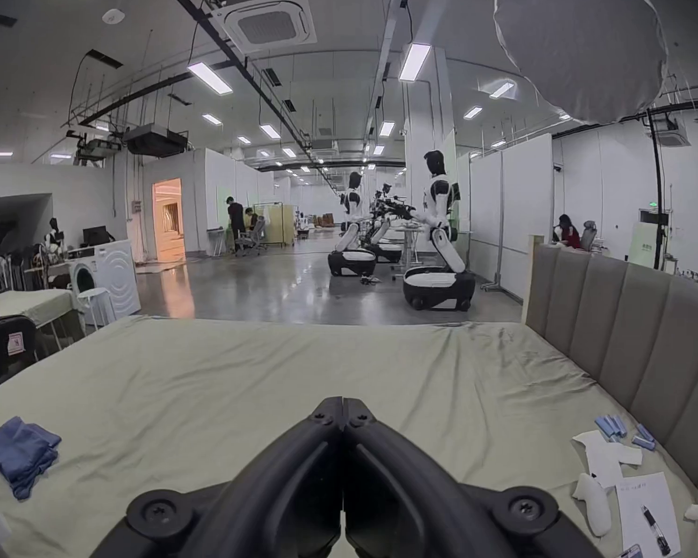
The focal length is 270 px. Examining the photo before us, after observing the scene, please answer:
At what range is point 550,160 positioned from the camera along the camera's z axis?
1.885m

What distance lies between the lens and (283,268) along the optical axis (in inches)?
195.00

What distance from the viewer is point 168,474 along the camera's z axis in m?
0.318

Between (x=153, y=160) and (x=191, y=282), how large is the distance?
17.560ft

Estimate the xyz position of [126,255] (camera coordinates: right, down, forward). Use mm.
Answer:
(-2449, -292, 2269)

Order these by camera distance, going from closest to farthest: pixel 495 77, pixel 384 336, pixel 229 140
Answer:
pixel 384 336 → pixel 495 77 → pixel 229 140

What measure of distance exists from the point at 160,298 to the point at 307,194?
19.440 feet

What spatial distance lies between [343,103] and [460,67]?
12.713 feet

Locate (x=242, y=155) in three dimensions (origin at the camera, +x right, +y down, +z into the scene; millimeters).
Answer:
(-3593, -4246, 8026)

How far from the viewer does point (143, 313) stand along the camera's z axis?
2.444 meters

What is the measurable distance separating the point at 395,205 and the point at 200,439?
7.426 feet

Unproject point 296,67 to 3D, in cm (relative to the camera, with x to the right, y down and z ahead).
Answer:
(-136.0, -571.1, 564.1)

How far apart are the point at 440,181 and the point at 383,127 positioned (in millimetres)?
5581

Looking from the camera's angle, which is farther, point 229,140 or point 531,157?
point 229,140

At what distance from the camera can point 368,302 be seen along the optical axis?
2.865m

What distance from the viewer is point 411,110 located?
17.591 feet

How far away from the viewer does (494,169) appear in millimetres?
3035

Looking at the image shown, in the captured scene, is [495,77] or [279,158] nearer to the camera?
[495,77]

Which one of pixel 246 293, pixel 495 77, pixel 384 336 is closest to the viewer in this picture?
pixel 384 336

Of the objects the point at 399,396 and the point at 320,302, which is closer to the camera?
the point at 399,396

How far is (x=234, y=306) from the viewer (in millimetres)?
2785

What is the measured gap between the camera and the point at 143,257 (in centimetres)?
641.4

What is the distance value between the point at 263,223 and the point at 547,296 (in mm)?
7200
